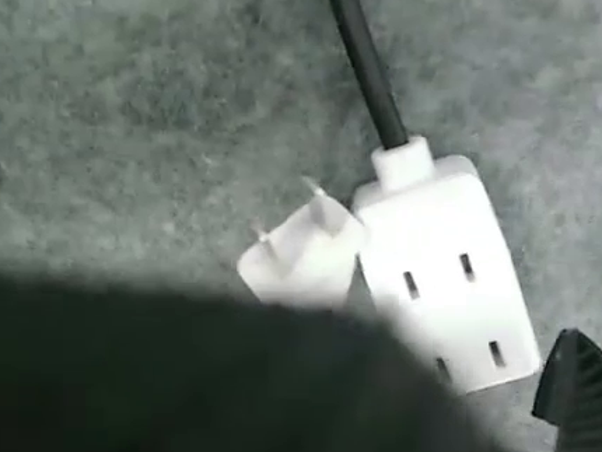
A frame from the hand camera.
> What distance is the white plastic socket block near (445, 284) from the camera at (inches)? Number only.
5.2
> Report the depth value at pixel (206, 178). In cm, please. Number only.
14.7
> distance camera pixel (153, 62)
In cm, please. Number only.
13.8
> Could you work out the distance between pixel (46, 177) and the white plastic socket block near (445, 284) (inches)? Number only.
3.6
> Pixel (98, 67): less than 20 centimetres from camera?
Yes.
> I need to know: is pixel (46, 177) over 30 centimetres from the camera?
No.
